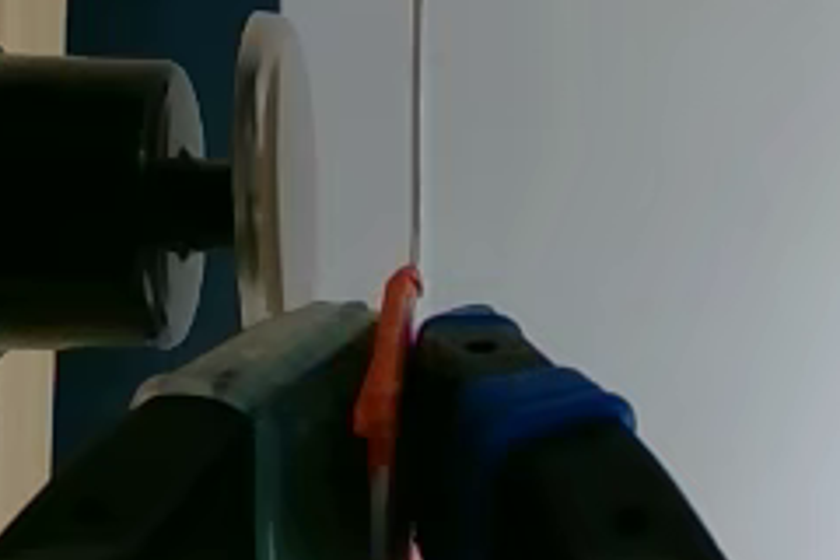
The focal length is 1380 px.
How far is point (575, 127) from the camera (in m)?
1.368
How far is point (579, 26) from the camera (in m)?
1.277
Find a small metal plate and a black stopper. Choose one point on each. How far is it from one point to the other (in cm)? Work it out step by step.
Small metal plate: pixel (271, 169), depth ≈ 15.7 cm
Black stopper: pixel (71, 204), depth ≈ 16.1 cm
Gap across the image ≈ 2.5 cm
Depth gap = 16.1 - 15.7 = 0.4 cm
Total distance = √(gap across the image² + depth gap²) = √(2.5² + 0.4²) = 2.5 cm
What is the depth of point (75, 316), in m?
0.167
